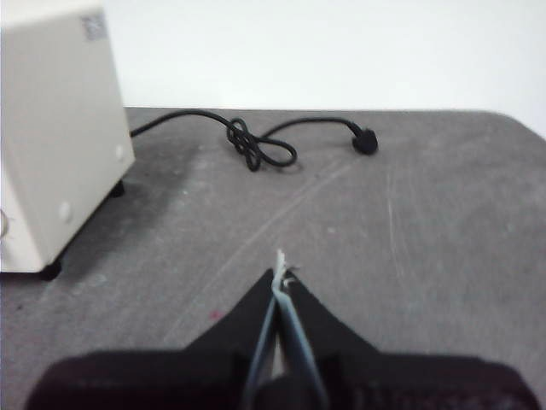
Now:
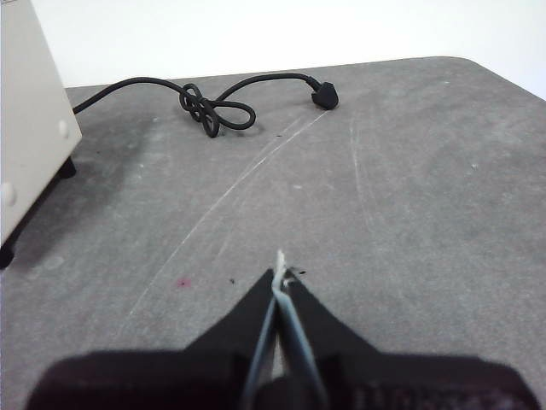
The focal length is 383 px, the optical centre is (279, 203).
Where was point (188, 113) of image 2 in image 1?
[232, 145]
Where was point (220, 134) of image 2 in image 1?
[261, 169]
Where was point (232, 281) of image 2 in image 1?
hidden
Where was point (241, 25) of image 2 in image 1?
[289, 66]
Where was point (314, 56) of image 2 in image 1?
[356, 100]
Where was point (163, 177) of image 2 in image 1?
[204, 206]
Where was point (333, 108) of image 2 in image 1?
[371, 154]
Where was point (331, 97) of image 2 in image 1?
[371, 144]
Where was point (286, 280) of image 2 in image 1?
on the gripper
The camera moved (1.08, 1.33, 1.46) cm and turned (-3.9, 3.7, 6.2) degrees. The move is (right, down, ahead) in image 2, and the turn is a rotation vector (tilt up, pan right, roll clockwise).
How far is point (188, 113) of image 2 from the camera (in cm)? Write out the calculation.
In image 1: (232, 145)
Lens distortion: small
With the camera's turn undone = (232, 145) rotated by (3.9, -3.7, -6.2) degrees = (198, 124)
Shift in y = 124 − 113 = 11 px
Pixels from centre = 124 − 203 = -79 px
Depth = (focal length × move down − pixels from centre × move ahead) / shift = (383 × 1.33 − (-79) × 1.46) / 11 = (509.39 − (-115.34)) / 11 = 624.73 / 11 = 56.8 cm
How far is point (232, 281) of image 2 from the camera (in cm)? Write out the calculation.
In image 1: hidden, so can't triangulate
Depth by eye ≈ 28.6 cm
